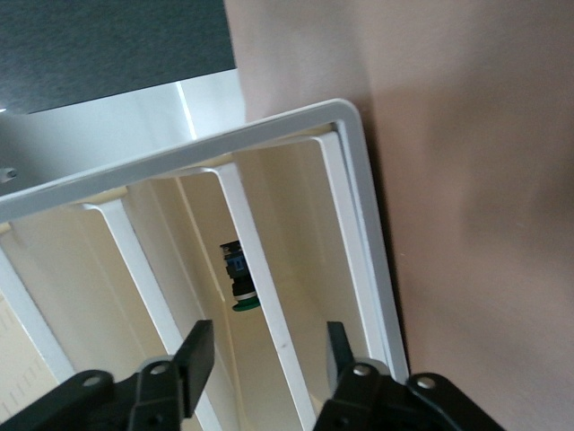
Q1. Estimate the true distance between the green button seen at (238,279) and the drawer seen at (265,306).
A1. approximately 16.4cm

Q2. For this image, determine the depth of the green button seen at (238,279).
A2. approximately 39.2cm

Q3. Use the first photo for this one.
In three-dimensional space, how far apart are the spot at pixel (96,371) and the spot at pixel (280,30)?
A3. approximately 32.1cm

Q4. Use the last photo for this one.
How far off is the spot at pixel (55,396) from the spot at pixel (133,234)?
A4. approximately 11.1cm

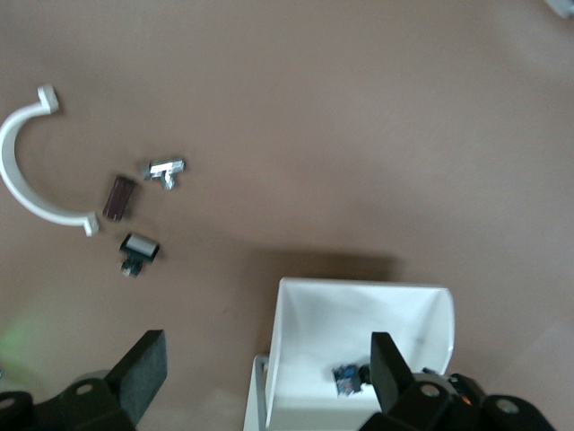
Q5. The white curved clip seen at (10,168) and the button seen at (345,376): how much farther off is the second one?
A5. approximately 9.4cm

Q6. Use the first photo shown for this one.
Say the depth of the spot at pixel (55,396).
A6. approximately 9.9cm

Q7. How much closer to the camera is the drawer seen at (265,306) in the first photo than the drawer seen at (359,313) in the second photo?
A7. 28.5cm

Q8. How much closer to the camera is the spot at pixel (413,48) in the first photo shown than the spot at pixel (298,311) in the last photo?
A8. 34.2cm

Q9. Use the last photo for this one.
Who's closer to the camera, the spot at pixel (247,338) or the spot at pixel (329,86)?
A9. the spot at pixel (329,86)

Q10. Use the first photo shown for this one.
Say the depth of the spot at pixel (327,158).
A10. approximately 22.2cm

